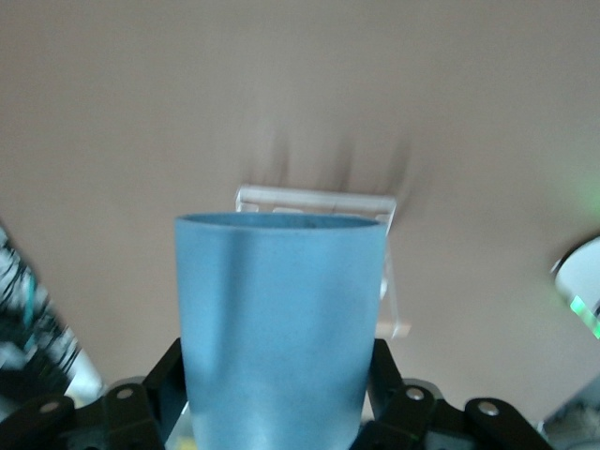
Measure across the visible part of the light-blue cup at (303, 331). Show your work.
True size ≈ 6.6 cm
Edges: (181, 331), (374, 331)
Size in pixels = 374 − 181 = 193 px
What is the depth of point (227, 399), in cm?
11.2
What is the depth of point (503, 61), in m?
0.401
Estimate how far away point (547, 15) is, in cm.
37.1
